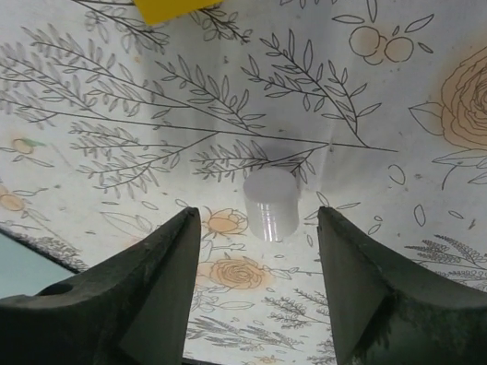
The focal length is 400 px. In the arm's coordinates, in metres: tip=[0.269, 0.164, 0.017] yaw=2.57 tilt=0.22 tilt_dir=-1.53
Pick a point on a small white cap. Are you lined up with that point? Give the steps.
Small white cap: pixel (271, 192)
Where the gripper would land: (259, 206)
Offset right in the picture ~ 0.004 m
Offset up in the picture ~ 0.005 m
Picture right, in the arm's axes = (cos(yaw), sin(yaw)) = (cos(2.57), sin(2.57)) = (-0.841, 0.541)
Picture up, in the arm's axes = (-sin(yaw), cos(yaw)) = (-0.541, -0.841)
Move = offset right * picture right + offset up * picture up = 0.004 * (-0.841, 0.541) + 0.005 * (-0.541, -0.841) = (-0.006, -0.002) m
New position = tip + move = (0.269, 0.164) + (-0.006, -0.002) = (0.263, 0.162) m
Length of the move = sqrt((-0.006)**2 + (-0.002)**2) = 0.006 m
Lined up (within 0.02 m)? 0.006 < 0.02, so yes
